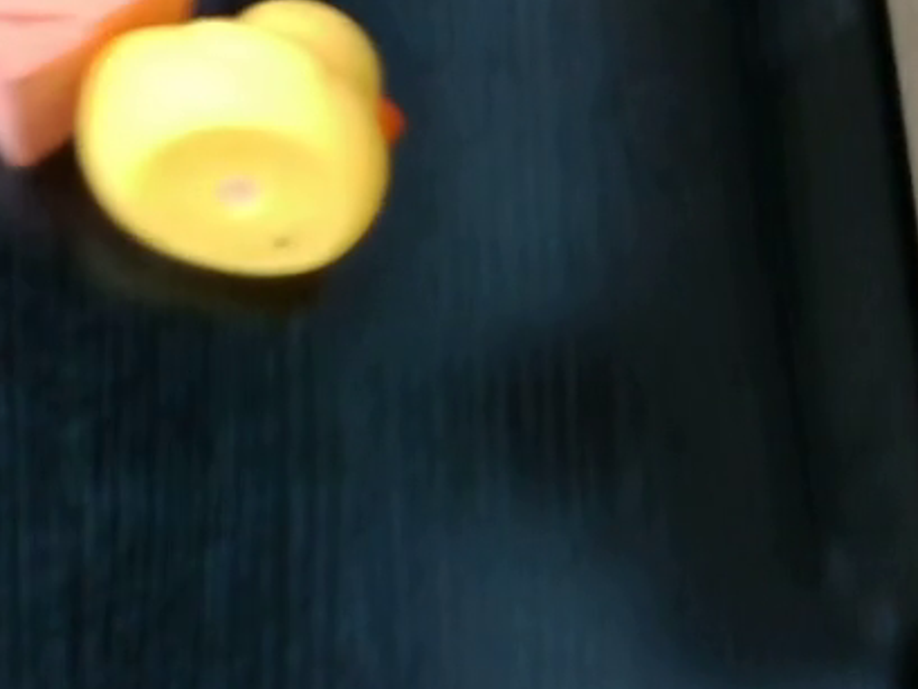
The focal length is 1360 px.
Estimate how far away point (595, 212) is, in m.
0.263
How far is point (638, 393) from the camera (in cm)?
25.8
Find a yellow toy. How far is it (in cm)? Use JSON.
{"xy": [239, 149], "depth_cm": 21.6}
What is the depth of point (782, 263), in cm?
27.1
